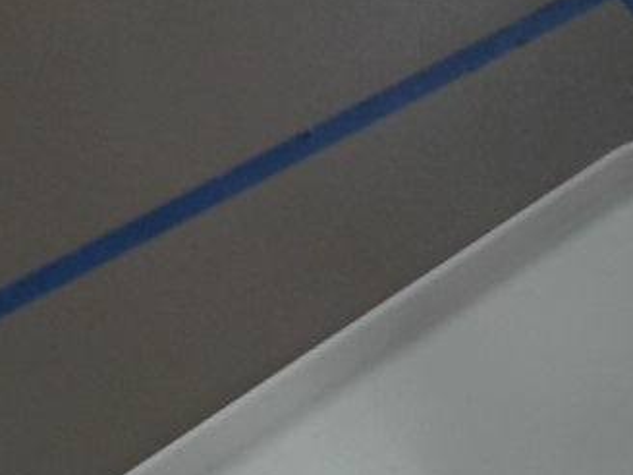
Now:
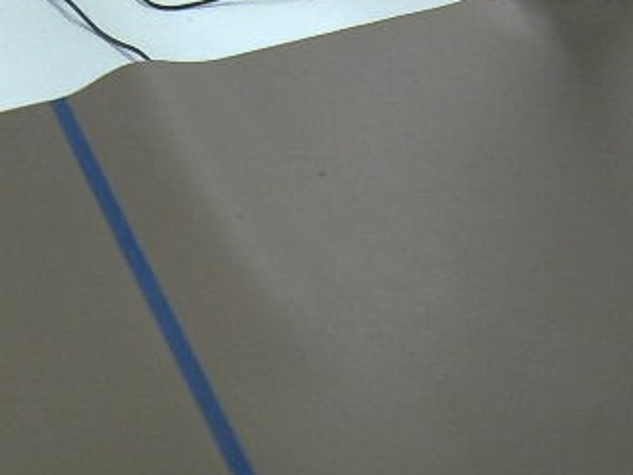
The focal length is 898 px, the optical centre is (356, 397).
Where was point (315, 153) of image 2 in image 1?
out of view
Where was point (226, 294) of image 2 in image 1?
out of view
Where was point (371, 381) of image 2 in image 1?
out of view
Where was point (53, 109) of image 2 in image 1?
out of view
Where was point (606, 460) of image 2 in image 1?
out of view
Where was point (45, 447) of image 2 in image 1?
out of view
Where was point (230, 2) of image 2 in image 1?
out of view
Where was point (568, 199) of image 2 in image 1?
out of view
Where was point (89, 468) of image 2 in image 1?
out of view
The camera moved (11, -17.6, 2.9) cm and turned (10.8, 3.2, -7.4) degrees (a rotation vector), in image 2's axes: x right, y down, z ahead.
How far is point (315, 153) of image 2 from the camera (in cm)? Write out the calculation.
In image 1: out of view, so can't triangulate
Depth ≈ 52.8 cm
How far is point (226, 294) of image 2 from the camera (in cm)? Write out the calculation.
In image 1: out of view, so can't triangulate
Depth ≈ 46.7 cm
